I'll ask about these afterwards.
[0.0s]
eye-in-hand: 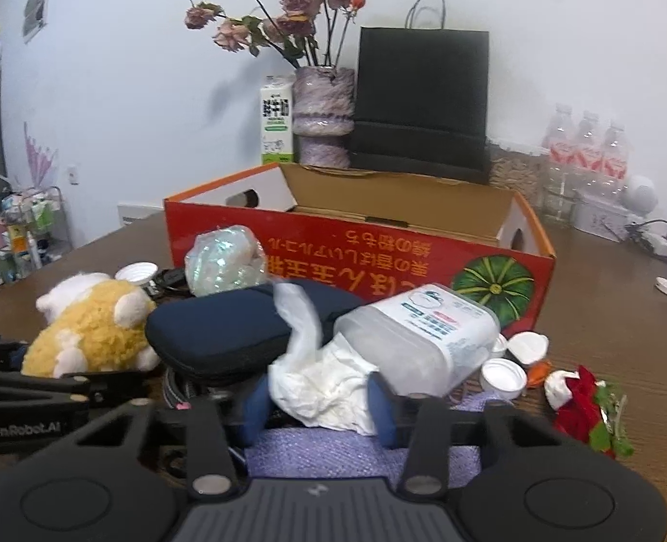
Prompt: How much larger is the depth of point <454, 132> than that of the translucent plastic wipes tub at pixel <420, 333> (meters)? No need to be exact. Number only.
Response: 0.41

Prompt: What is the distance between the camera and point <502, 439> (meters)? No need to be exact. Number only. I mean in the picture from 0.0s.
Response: 0.07

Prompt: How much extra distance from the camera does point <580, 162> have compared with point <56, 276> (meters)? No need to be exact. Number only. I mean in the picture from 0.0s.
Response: 0.22

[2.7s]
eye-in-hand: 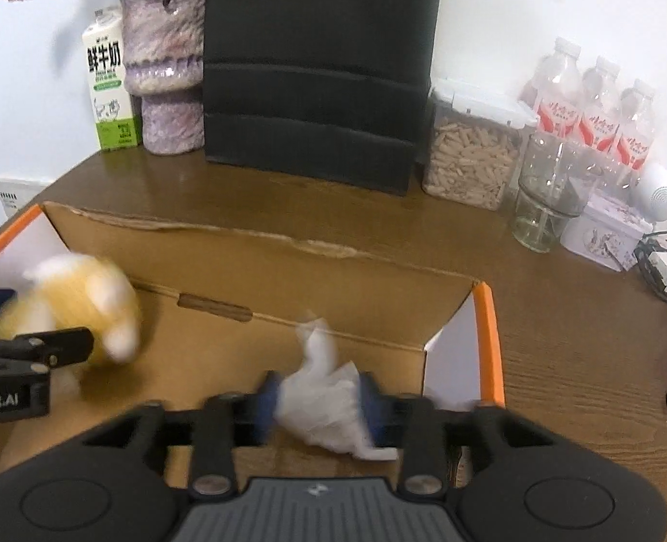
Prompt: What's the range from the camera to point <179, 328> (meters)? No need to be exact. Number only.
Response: 0.23

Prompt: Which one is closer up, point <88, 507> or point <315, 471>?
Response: point <88, 507>

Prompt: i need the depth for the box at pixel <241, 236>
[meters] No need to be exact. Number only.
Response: 0.20

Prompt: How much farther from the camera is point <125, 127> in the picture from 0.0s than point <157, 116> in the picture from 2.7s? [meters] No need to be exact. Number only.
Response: 0.65

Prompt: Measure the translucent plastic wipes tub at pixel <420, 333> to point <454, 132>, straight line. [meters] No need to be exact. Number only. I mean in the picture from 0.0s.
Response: 0.53

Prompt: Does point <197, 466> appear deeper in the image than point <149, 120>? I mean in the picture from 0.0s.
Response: No.

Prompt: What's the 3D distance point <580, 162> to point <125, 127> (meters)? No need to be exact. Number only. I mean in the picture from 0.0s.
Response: 1.35

